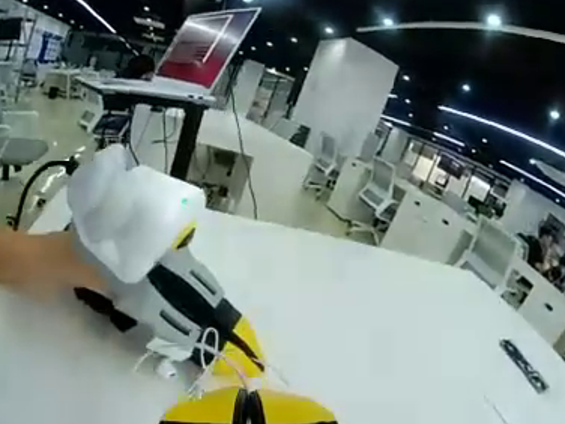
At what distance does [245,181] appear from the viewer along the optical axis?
7.156 feet

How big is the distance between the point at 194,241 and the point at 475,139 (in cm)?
627.6

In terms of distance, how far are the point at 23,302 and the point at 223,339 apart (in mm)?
185

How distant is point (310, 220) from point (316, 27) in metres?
3.566

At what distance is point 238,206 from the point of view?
2.213m

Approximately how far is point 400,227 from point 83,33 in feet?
21.405

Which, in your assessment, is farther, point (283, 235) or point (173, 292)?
point (283, 235)

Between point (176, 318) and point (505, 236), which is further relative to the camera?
point (505, 236)

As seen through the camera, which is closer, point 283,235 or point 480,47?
point 283,235

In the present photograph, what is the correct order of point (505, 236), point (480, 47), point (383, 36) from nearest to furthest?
1. point (505, 236)
2. point (480, 47)
3. point (383, 36)

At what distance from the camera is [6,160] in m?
1.292

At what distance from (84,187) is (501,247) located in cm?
241.3

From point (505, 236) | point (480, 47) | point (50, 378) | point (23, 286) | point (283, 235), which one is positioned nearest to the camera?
point (50, 378)

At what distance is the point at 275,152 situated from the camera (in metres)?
2.123

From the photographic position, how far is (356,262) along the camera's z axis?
0.602 metres

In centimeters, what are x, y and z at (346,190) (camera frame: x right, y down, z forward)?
(76.2, -26.9, 373.5)

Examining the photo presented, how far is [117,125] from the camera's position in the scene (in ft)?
7.970

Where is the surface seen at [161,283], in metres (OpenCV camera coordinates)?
(-0.093, 0.054, 0.226)

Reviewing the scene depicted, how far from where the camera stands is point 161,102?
65.1 cm

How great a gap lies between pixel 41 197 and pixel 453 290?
2538 millimetres

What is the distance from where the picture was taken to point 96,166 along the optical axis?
158 mm

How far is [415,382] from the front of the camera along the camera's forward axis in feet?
1.024

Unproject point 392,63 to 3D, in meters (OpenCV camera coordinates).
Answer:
(1.871, -2.498, 4.668)
